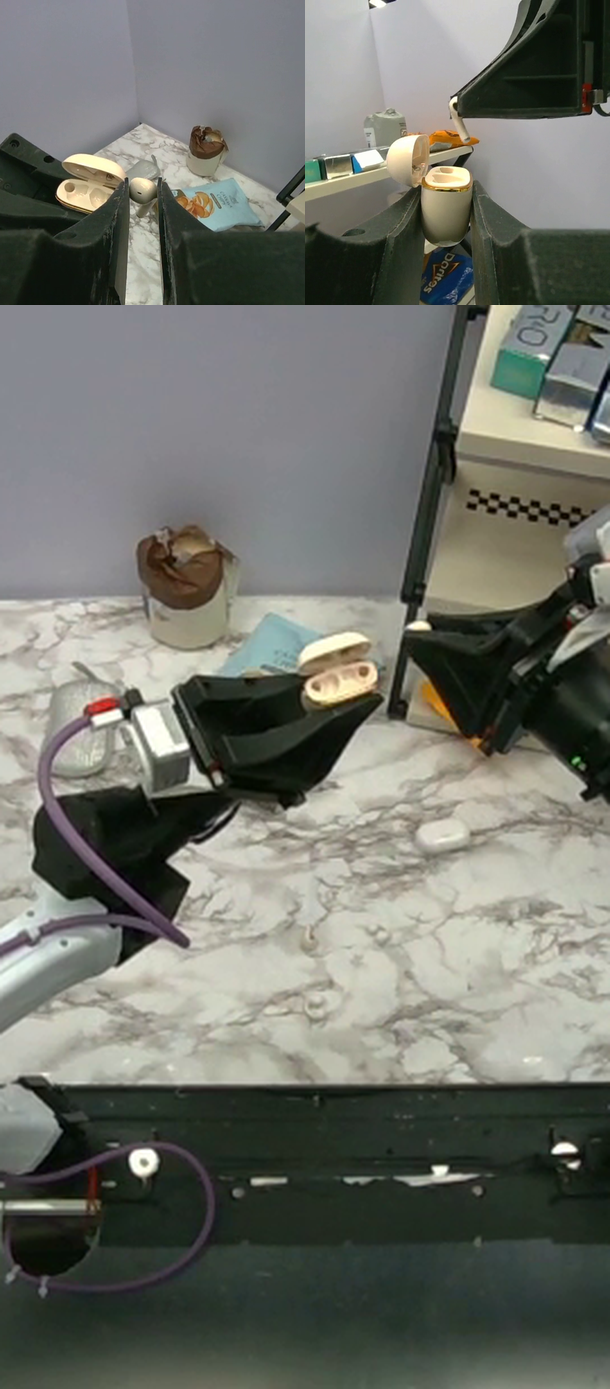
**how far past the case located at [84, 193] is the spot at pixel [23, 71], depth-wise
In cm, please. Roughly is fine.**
46cm

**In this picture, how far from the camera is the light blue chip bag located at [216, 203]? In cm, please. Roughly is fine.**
70cm

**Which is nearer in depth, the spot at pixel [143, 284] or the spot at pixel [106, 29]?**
the spot at pixel [143, 284]

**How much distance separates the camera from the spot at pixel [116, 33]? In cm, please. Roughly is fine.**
83cm

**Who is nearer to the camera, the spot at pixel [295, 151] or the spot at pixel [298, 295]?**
the spot at pixel [298, 295]

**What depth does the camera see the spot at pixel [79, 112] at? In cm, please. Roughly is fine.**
85cm

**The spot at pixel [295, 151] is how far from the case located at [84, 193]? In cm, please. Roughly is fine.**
66cm

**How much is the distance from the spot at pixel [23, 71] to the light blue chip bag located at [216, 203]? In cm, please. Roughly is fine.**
63cm

